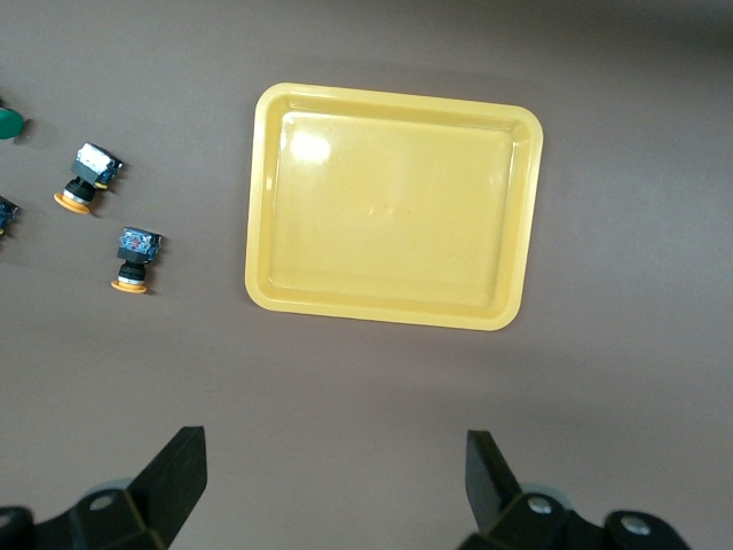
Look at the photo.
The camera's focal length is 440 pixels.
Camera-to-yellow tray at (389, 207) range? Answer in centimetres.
55.0

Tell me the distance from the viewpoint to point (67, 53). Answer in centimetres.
52.5

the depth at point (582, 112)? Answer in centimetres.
53.4

